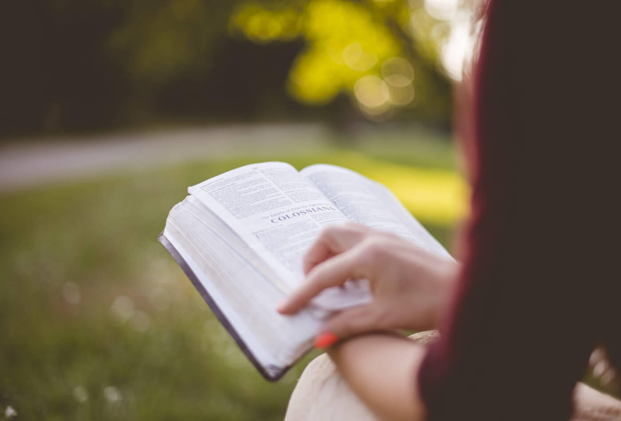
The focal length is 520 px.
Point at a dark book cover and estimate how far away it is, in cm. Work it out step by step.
Location: (220, 315)
Endpoints: (159, 236), (276, 380)
Size in pixels = √((276 - 159)² + (380 - 236)²) = 186 px
Physical size ≈ 18.1 cm
Distance = focal length × physical size / size in pixels = 520 × 18.1 / 186 = 50.6 cm
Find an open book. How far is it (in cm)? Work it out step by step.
Location: (273, 244)
Endpoints: (196, 286), (392, 195)
Size in pixels = √((392 - 196)² + (286 - 195)²) = 216 px
Physical size ≈ 23.1 cm
Distance = focal length × physical size / size in pixels = 520 × 23.1 / 216 = 55.6 cm
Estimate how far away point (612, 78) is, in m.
0.362
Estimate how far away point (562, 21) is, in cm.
35.3
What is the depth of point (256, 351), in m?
0.472
